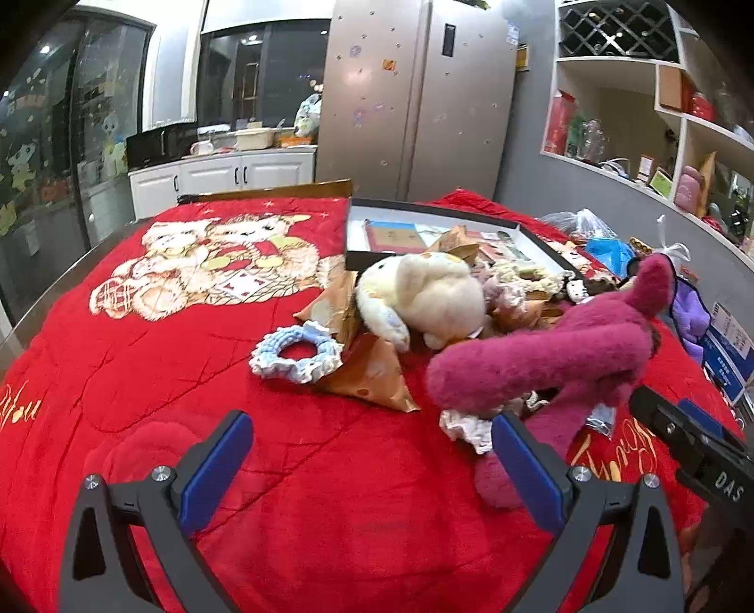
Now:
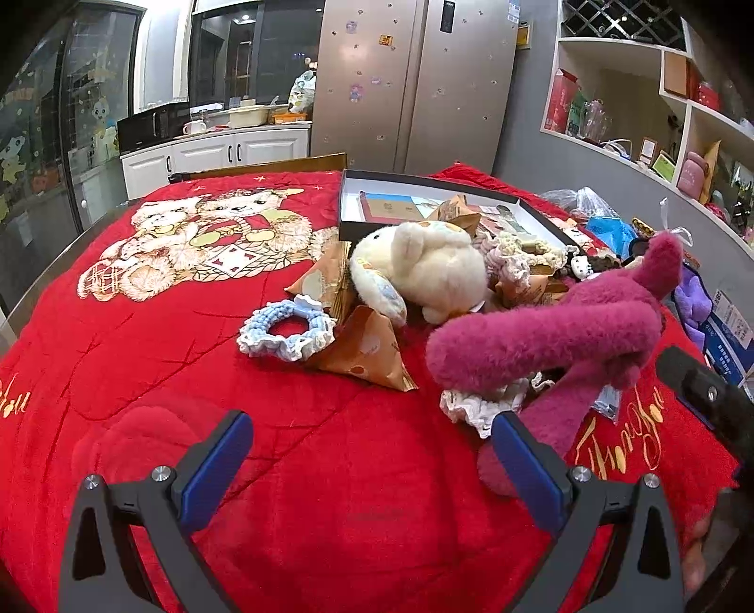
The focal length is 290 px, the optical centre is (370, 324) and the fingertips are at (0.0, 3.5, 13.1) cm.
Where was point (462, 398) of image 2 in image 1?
[460, 417]
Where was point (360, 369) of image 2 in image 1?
[365, 391]
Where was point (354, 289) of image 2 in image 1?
[360, 317]
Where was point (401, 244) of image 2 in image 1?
[404, 275]
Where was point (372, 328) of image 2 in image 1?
[377, 354]
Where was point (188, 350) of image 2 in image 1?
[202, 370]
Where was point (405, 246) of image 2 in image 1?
[407, 277]
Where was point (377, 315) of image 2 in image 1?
[382, 341]
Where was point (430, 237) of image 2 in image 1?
[431, 268]
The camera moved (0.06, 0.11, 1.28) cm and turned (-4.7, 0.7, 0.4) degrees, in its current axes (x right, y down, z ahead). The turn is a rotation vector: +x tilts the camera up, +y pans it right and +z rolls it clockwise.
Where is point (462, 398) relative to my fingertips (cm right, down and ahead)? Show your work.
Same point in image 1: (460, 417)
Lens distortion: small
With the camera's turn undone = (460, 417) rotated by (4.7, -0.7, -0.4) degrees = (455, 390)
Parallax in y = 390 - 398 = -8 px, too small to triangulate
Depth ~ 12.7 cm
Right of the camera ~ 4.3 cm
Down from the camera ~ 3.4 cm
Offset = (right, down, depth) - fingertips = (4.3, 3.4, 12.7) - (0.0, 3.5, 13.1) = (4.3, -0.1, -0.4) cm
Is that point where the fingertips would close? maybe
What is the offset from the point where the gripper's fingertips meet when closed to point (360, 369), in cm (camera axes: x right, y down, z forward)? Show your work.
Same point in image 1: (365, 391)
Lens distortion: small
With the camera's turn undone = (365, 391) rotated by (4.7, -0.7, -0.4) degrees = (362, 366)
Parallax in y = 366 - 369 = -3 px, too small to triangulate
Depth ~ 15.9 cm
Right of the camera = (x - centre x) * depth / focal length = (360 - 370) * 15.9 / 290 = -0.5 cm
Down from the camera = (y - centre y) * depth / focal length = (369 - 324) * 15.9 / 290 = 2.5 cm
Offset = (right, down, depth) - fingertips = (-0.5, 2.5, 15.9) - (0.0, 3.5, 13.1) = (-0.5, -1.0, 2.8) cm
Is that point where the fingertips would close? no
